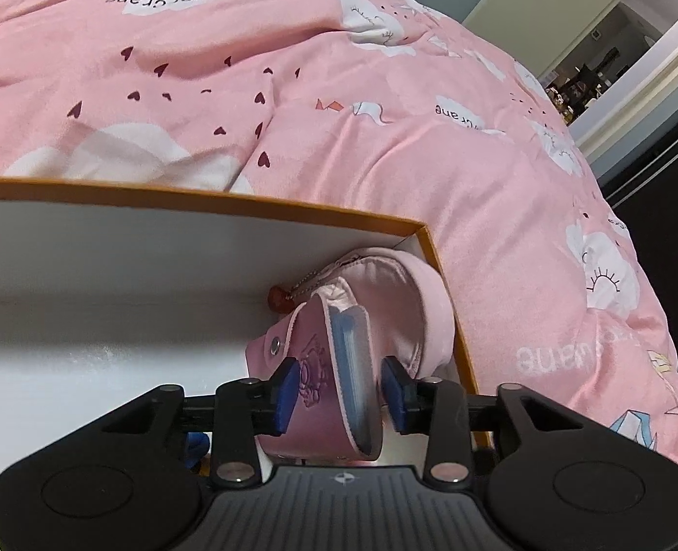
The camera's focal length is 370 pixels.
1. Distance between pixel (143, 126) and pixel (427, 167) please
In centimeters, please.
22.4 centimeters
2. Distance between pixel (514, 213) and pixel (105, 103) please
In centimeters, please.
33.0 centimeters
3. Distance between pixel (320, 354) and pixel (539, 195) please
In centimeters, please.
29.1 centimeters
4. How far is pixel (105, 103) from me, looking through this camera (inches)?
7.7 inches
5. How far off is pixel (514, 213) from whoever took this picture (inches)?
11.0 inches
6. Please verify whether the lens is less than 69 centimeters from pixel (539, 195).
yes
